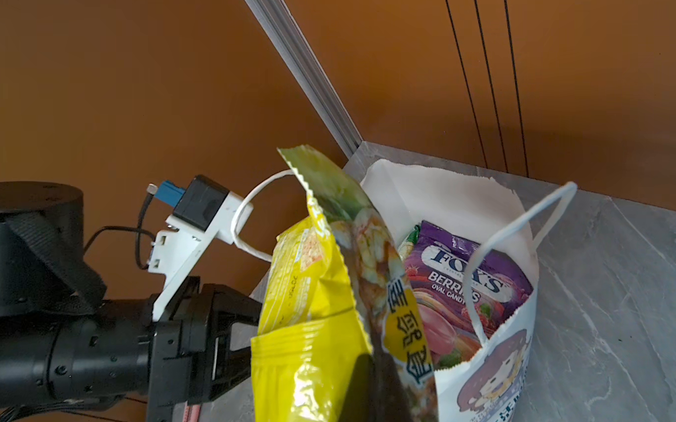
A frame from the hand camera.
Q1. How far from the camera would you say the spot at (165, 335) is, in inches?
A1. 8.9 in.

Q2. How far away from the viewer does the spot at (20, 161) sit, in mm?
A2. 468 mm.

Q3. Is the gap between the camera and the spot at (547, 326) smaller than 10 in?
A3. No.

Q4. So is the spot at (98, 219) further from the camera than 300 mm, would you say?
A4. Yes.

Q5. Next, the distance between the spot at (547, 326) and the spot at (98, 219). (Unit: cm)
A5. 64.8 cm.

